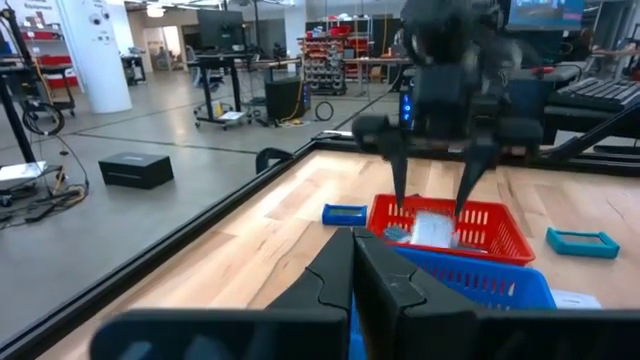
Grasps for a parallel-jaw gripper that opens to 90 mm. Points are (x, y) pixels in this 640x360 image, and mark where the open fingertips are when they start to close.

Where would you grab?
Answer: [[539, 237], [622, 254]]

